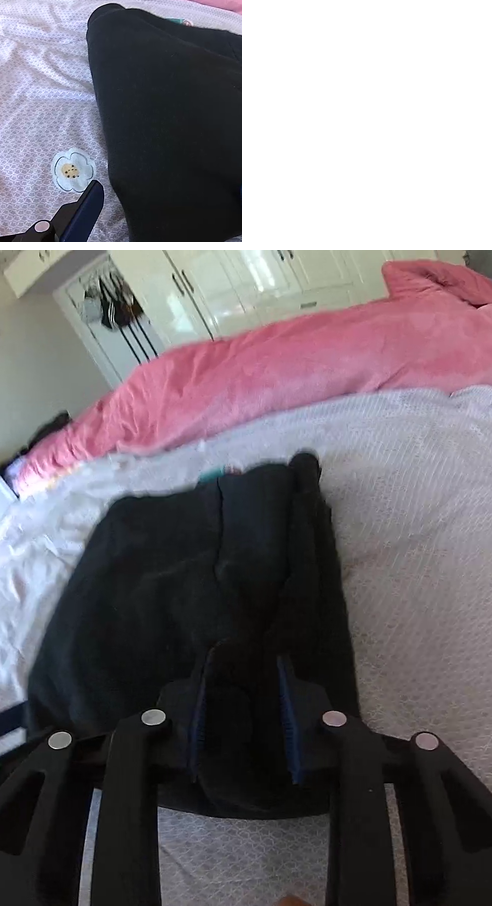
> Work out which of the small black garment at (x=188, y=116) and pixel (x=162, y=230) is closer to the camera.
Pixel (x=162, y=230)
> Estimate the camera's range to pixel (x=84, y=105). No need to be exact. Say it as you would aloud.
Nineteen centimetres
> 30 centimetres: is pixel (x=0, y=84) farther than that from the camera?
No
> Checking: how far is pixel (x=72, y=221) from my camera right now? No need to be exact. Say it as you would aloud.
Eight centimetres
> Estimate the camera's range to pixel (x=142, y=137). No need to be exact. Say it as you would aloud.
Twelve centimetres
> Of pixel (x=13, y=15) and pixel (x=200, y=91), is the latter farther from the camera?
No
